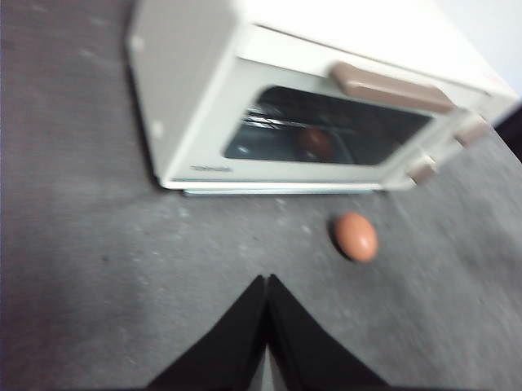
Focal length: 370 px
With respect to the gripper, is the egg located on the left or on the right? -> Right, I think.
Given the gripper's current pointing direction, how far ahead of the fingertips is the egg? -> Around 274 millimeters forward.
